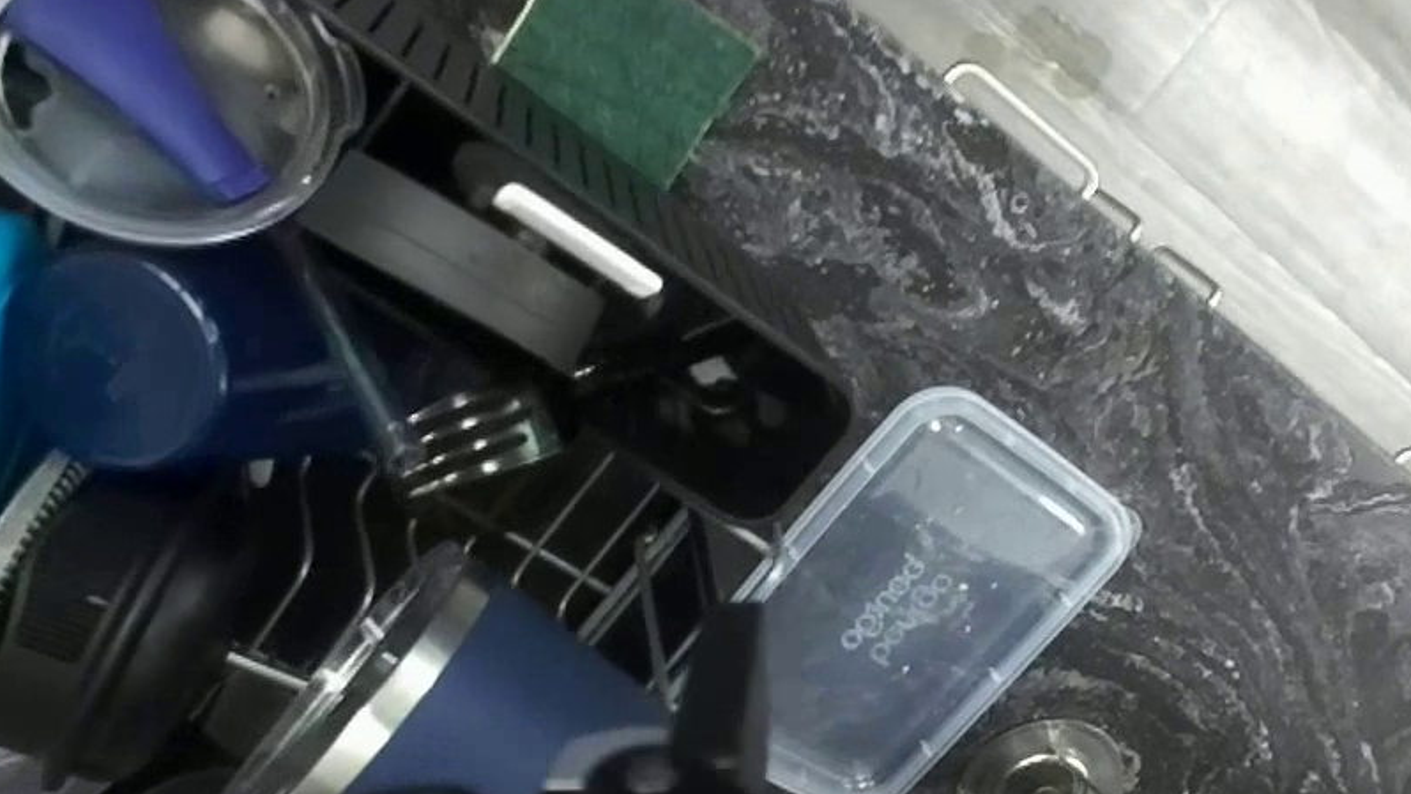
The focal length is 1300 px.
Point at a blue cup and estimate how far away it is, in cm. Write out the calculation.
Location: (174, 368)
Opposite edges: (173, 250), (192, 465)
Size in the image = sqrt((192 - 173)^2 + (465 - 250)^2) = 216 px
Actual size ≈ 5.6 cm
Distance = focal length * actual size / size in the image = 1300 * 5.6 / 216 = 33.7 cm
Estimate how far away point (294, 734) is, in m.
0.318
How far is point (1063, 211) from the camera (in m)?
0.576
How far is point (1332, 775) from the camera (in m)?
0.812
